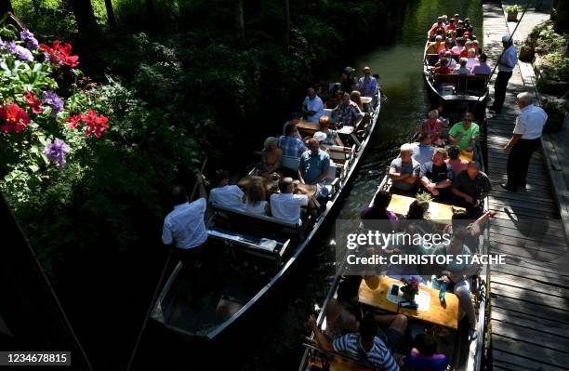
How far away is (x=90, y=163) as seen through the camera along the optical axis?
5.95 metres

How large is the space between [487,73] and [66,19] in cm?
1348

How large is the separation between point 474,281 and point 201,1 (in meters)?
17.4

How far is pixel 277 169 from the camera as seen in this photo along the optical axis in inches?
370

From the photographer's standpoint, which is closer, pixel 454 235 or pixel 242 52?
pixel 454 235

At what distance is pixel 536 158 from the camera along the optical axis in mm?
9820

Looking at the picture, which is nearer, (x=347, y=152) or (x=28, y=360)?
(x=28, y=360)

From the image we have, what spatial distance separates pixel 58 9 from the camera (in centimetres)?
1524

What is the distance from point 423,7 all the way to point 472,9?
3.30 meters

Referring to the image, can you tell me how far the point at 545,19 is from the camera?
2259 cm

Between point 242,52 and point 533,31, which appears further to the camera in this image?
point 533,31

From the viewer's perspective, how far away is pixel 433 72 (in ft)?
46.8

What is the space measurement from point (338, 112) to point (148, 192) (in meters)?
6.54

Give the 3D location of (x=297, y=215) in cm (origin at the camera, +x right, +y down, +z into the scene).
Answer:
(22, 52, 724)

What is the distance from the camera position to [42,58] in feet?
21.5

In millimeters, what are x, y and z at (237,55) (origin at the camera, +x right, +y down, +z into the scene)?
(-1409, -3907, 12430)

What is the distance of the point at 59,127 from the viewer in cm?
461

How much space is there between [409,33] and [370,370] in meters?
23.1

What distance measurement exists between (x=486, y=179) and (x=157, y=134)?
6.27 meters

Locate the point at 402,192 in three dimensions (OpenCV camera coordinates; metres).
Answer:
(2.39, 0.15, 8.43)

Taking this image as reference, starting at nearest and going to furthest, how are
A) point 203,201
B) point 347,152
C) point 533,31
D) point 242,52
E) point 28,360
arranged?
point 28,360 → point 203,201 → point 347,152 → point 242,52 → point 533,31

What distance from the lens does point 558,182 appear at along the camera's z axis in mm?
8656

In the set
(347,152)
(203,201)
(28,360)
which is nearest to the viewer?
(28,360)
